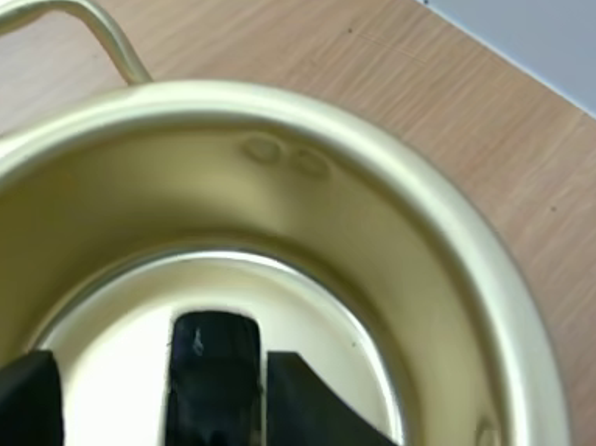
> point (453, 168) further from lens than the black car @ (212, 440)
Yep.
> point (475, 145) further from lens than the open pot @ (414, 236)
Yep.
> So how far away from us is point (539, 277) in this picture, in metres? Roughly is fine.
Depth: 0.21 metres.
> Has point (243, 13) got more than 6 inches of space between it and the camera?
Yep.
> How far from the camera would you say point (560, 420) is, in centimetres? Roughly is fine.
It's 12 centimetres away.
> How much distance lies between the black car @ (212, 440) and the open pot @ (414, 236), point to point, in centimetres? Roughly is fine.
I get 6 centimetres.
